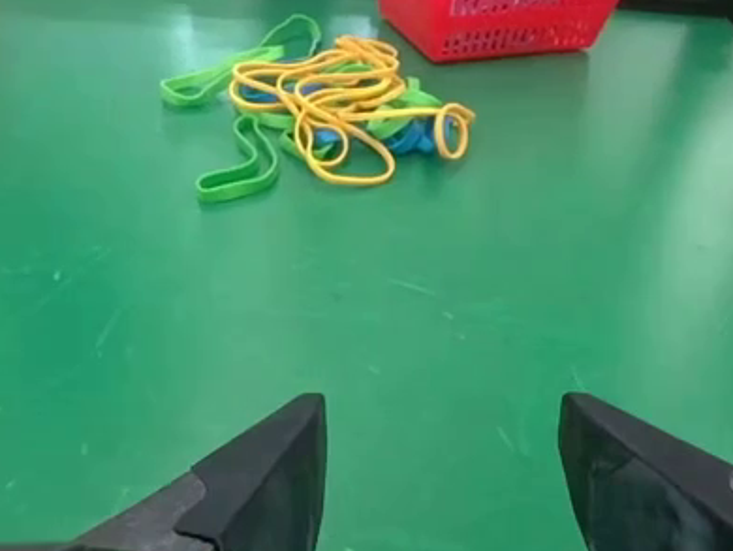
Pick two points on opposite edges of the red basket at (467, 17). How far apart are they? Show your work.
Real size: about 14.8 cm
Edges: (386, 17), (608, 17)
Size in pixels = 608 - 386 = 222 px
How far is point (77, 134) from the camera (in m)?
0.292
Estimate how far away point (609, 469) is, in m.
0.086
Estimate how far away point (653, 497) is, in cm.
7.5
